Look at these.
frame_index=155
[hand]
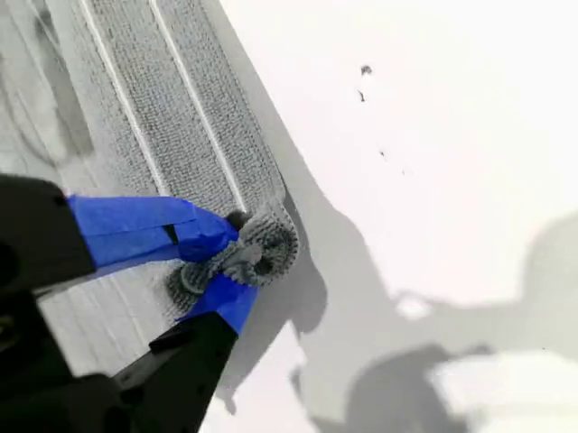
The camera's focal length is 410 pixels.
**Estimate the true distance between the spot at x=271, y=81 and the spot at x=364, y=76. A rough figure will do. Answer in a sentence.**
The spot at x=271, y=81 and the spot at x=364, y=76 are 0.03 m apart.

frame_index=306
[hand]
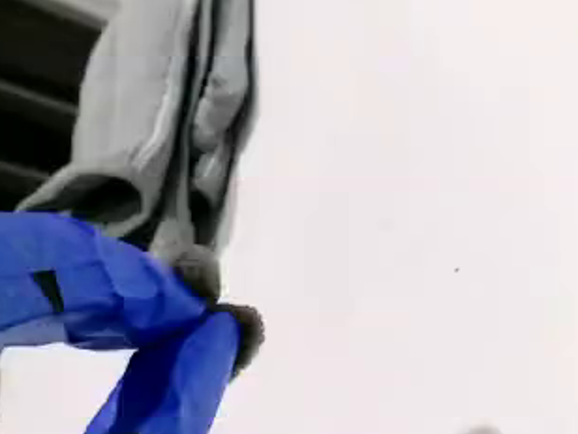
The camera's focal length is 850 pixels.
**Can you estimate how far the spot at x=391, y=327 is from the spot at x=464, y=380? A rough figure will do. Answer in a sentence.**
distance from the spot at x=464, y=380 to the spot at x=391, y=327 is roughly 0.03 m

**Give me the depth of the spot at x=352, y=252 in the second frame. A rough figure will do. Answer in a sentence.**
The distance between the camera and the spot at x=352, y=252 in the second frame comes out to 0.19 m.

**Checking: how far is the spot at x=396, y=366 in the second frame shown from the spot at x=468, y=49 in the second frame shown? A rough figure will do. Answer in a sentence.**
The actual distance between the spot at x=396, y=366 in the second frame shown and the spot at x=468, y=49 in the second frame shown is close to 0.06 m.

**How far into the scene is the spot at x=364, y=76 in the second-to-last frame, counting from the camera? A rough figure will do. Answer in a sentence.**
The z-distance from the camera to the spot at x=364, y=76 in the second-to-last frame is 0.13 m.

